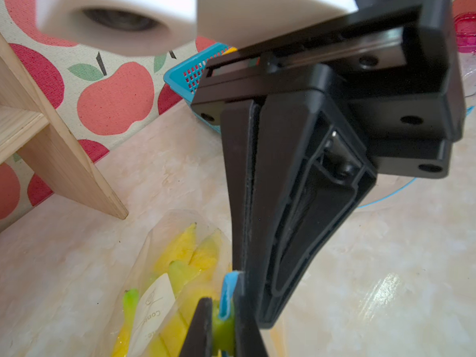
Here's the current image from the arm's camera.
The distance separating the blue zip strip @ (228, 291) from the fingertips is 1.1 cm.
